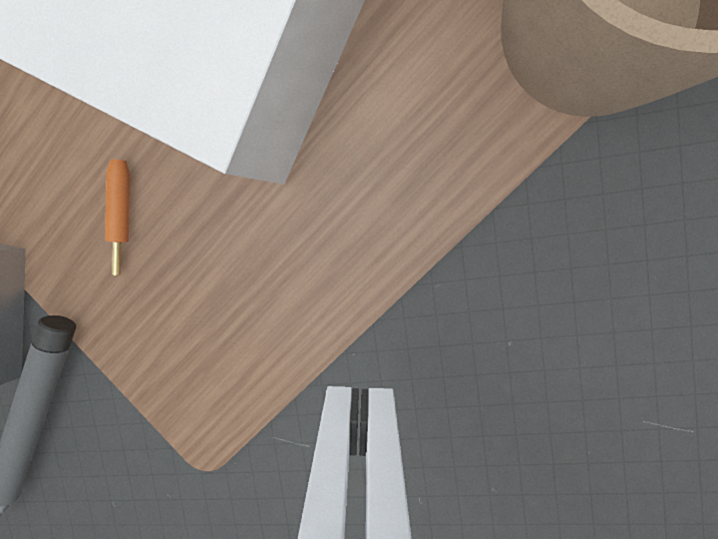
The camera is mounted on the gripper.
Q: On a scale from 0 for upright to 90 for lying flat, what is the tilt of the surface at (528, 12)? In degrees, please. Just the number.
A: 2
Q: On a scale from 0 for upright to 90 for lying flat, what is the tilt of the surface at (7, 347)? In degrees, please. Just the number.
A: 0
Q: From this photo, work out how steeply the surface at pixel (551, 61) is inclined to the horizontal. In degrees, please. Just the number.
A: 87
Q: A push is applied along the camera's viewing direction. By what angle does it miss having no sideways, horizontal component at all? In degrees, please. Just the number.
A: 13
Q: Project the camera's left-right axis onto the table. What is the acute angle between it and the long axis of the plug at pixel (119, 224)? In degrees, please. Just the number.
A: 84
